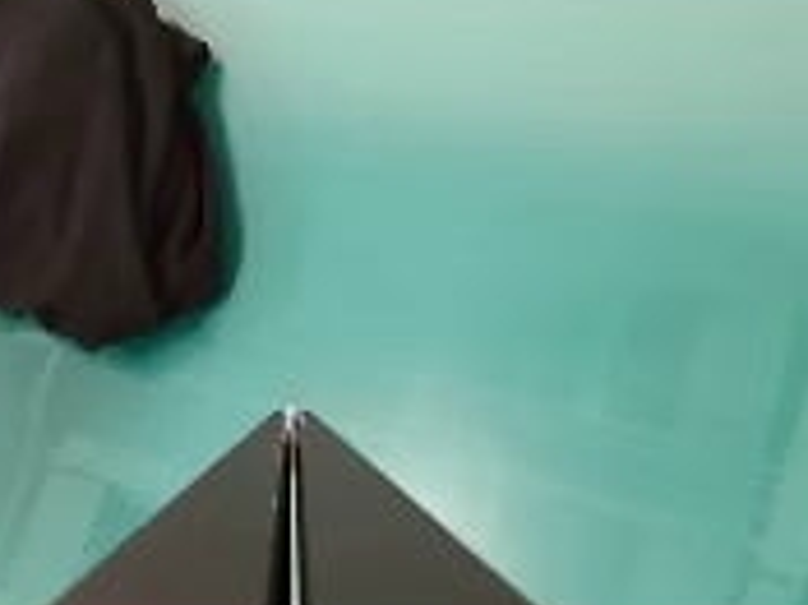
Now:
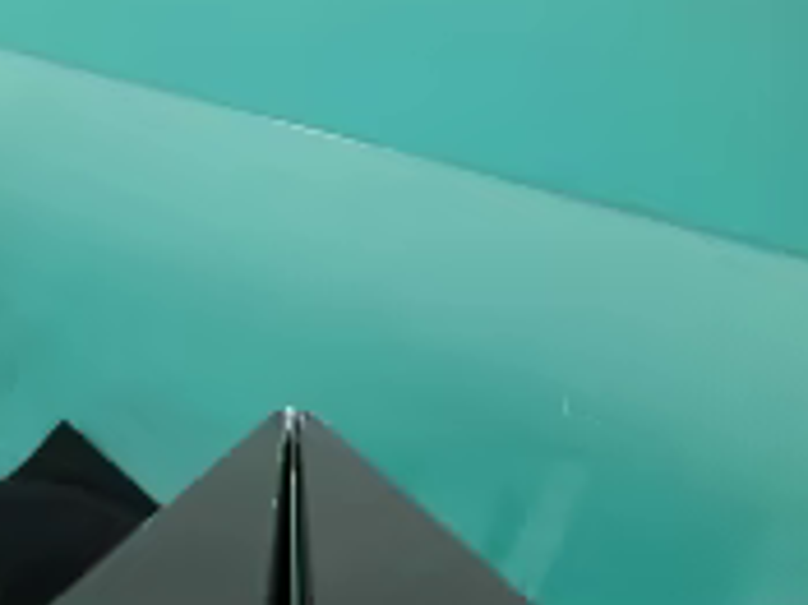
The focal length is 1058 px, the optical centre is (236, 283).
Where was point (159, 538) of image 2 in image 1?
on the gripper
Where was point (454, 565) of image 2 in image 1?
on the gripper
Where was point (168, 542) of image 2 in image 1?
on the gripper
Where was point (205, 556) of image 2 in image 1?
on the gripper
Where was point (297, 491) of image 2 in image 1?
on the gripper
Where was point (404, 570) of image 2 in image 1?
on the gripper
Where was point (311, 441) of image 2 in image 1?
on the gripper
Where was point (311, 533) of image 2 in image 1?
on the gripper
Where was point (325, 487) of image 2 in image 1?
on the gripper
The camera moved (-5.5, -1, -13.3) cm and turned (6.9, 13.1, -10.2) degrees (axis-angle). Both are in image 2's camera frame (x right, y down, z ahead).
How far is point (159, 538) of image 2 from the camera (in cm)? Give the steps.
In image 1: it moves with the camera, so can't triangulate
Depth by eye ≈ 12.1 cm
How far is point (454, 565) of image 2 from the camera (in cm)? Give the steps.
In image 1: it moves with the camera, so can't triangulate
Depth by eye ≈ 11.3 cm
